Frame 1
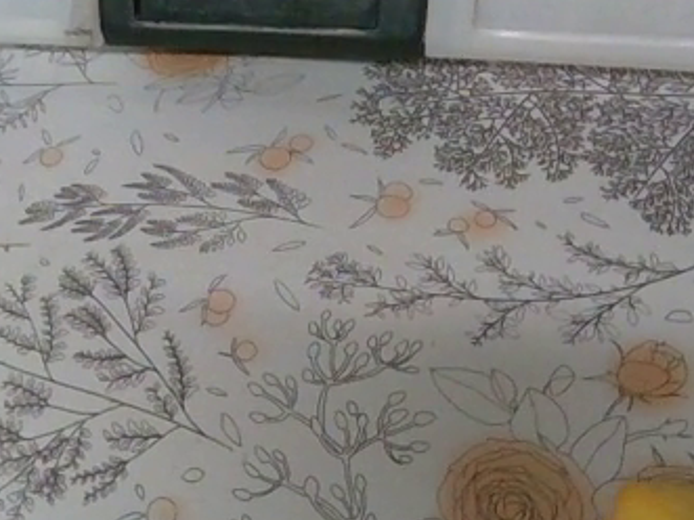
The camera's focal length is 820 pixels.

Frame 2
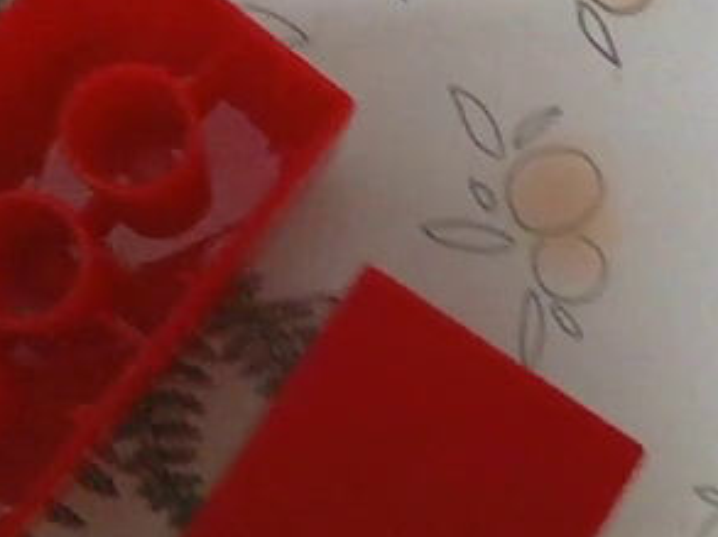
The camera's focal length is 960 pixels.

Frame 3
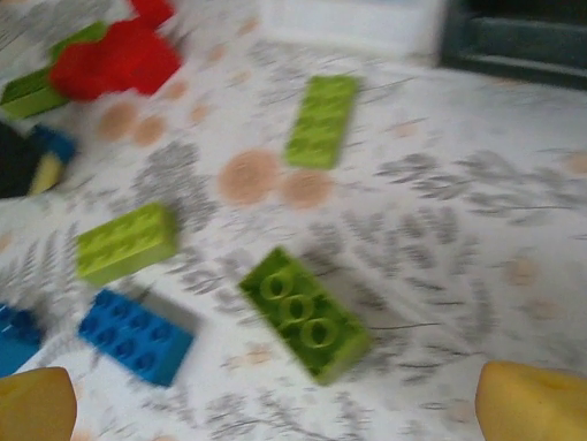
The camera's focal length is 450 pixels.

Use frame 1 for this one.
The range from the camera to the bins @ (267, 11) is 28 centimetres.
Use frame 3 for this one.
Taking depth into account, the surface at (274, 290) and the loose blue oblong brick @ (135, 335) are 8 centimetres apart.
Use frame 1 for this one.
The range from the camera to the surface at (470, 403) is 24 centimetres.
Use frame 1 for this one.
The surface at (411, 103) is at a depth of 31 centimetres.
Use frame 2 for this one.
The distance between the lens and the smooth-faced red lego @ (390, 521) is 8 centimetres.
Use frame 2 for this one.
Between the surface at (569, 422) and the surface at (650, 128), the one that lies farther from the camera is the surface at (650, 128).
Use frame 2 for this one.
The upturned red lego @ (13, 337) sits 9 centimetres from the camera.
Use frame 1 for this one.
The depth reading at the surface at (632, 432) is 24 centimetres.
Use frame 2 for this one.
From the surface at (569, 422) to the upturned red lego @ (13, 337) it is 5 centimetres.
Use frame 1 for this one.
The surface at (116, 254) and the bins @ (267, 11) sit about 10 centimetres from each other.
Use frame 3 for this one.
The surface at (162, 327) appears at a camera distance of 23 centimetres.
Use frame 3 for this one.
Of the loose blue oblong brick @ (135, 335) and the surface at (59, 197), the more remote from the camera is the surface at (59, 197).
